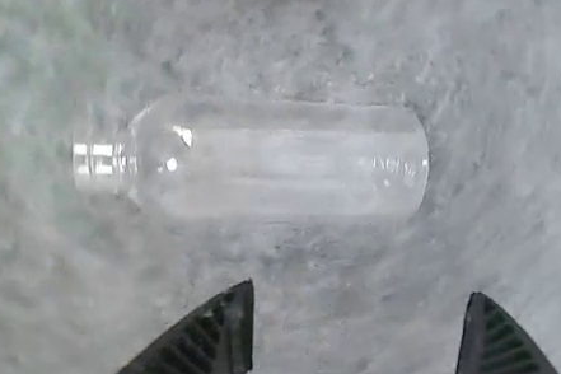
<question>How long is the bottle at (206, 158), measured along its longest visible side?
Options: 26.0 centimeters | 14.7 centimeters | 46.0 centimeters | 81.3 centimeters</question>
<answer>14.7 centimeters</answer>
